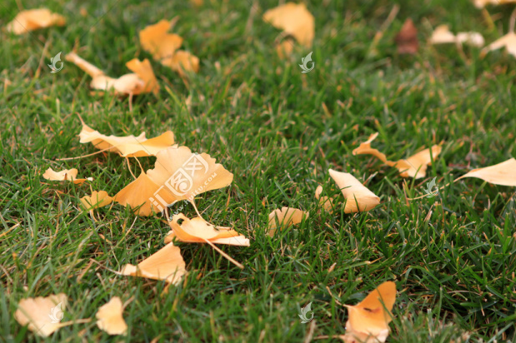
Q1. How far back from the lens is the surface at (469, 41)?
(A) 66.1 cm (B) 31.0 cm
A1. A

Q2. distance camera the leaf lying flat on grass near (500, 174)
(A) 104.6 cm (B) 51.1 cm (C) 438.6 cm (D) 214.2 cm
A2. B

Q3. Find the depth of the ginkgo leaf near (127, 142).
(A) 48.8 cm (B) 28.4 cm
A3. A

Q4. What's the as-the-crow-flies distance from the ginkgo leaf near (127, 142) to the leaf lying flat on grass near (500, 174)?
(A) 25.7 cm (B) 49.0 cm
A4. A

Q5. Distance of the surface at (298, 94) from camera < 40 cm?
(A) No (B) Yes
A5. A

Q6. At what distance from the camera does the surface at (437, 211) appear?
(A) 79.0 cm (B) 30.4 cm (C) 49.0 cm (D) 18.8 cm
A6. C

